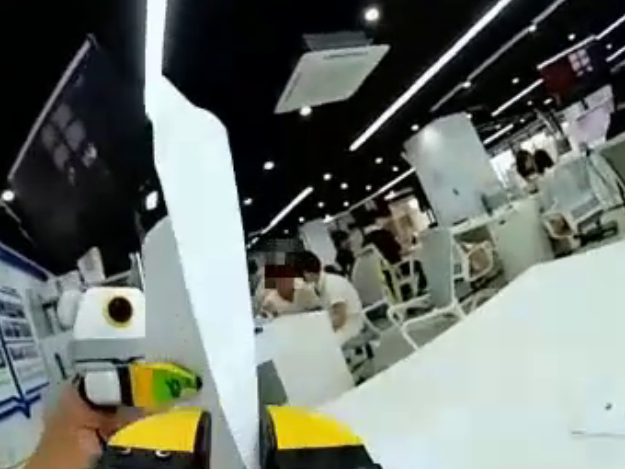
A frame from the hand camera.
shallower of pixel (x=135, y=127) and pixel (x=307, y=319): Pixel (x=135, y=127)
shallower of pixel (x=421, y=179) and pixel (x=79, y=221): Pixel (x=79, y=221)
shallower of pixel (x=328, y=89) and pixel (x=100, y=56): Pixel (x=100, y=56)
